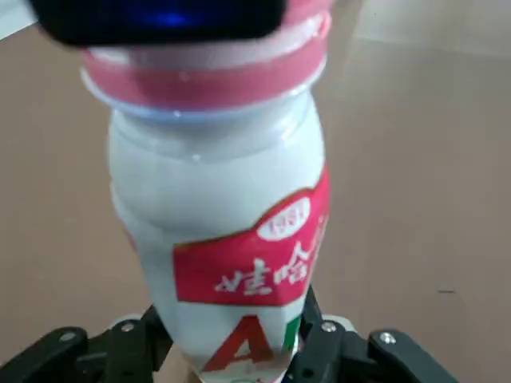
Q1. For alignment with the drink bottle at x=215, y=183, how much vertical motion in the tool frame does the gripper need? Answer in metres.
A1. up by 0.065

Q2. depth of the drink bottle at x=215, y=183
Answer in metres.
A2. 0.054

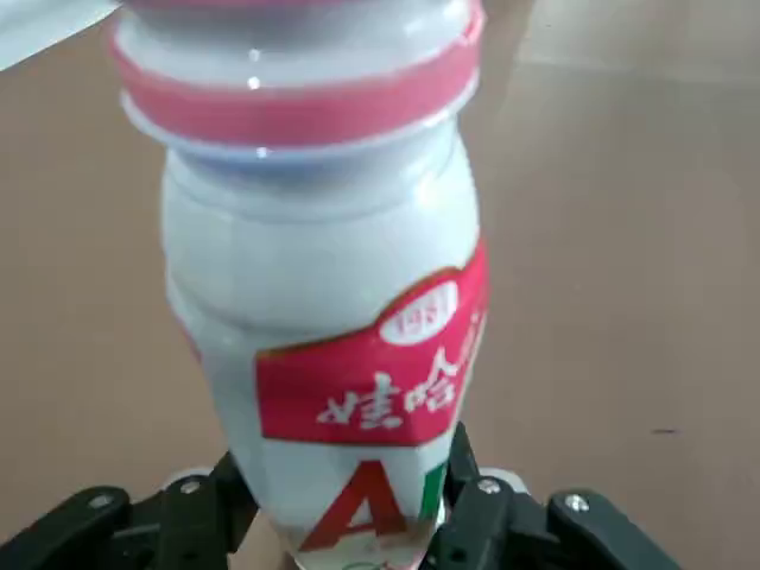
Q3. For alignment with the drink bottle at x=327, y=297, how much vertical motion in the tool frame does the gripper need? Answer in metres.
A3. up by 0.062

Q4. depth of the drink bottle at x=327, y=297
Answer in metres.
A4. 0.057

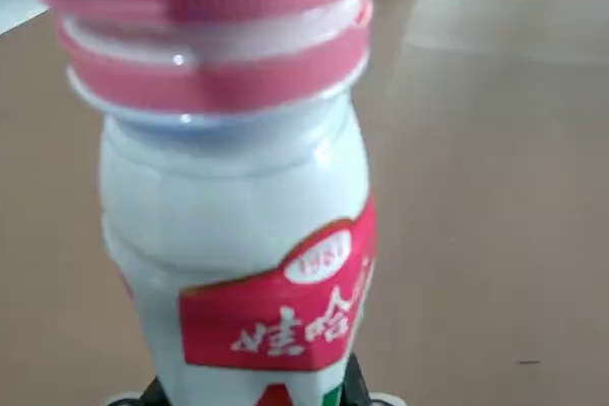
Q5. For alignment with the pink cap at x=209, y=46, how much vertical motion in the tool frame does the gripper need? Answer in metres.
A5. up by 0.087

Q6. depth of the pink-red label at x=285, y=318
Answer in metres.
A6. 0.066

